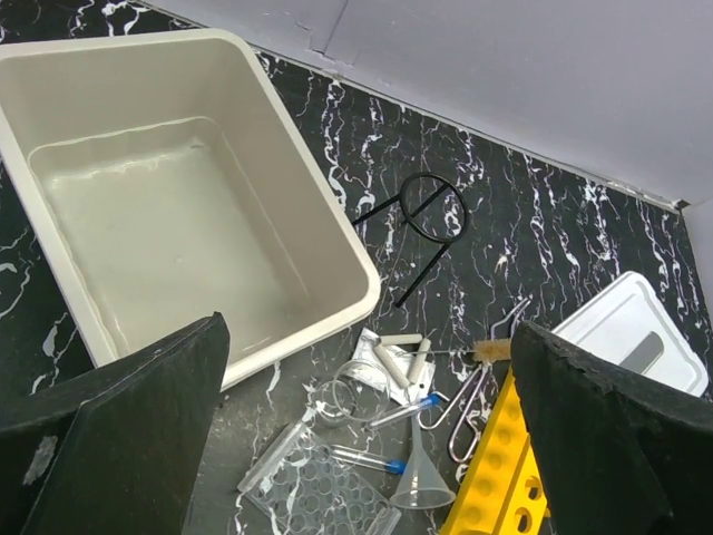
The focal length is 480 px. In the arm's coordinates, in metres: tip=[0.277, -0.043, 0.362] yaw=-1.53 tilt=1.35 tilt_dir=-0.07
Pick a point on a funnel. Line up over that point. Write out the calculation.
Funnel: pixel (425, 477)
Going straight down, the gripper lands at: (202, 441)
Offset right in the image: about 0.220 m
Offset up in the image: about -0.026 m
Image right, in the arm's axes = (cos(yaw), sin(yaw)) = (cos(-1.53), sin(-1.53)) = (0.041, -0.999)
Image up, in the arm's axes = (-sin(yaw), cos(yaw)) = (0.999, 0.041)
Move = offset right * image right + offset up * image up = 0.220 * (0.041, -0.999) + (-0.026) * (0.999, 0.041) = (-0.017, -0.221) m
Target = tip + move = (0.277, -0.043) + (-0.017, -0.221) = (0.260, -0.264) m
Length of the move = sqrt((-0.017)^2 + (-0.221)^2) = 0.222 m
Lined up to begin with (within 0.02 m)? 0.222 >= 0.02, so no
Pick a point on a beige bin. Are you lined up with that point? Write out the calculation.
Beige bin: pixel (156, 223)
Going straight down, the gripper lands at: (202, 441)
Offset right in the image: about -0.077 m
Offset up in the image: about 0.203 m
Image right, in the arm's axes = (cos(yaw), sin(yaw)) = (cos(-1.53), sin(-1.53)) = (0.041, -0.999)
Image up, in the arm's axes = (-sin(yaw), cos(yaw)) = (0.999, 0.041)
Move = offset right * image right + offset up * image up = -0.077 * (0.041, -0.999) + 0.203 * (0.999, 0.041) = (0.200, 0.085) m
Target = tip + move = (0.277, -0.043) + (0.200, 0.085) = (0.477, 0.042) m
Length of the move = sqrt(0.200^2 + 0.085^2) = 0.217 m
Lined up (within 0.02 m)? 0.217 >= 0.02, so no
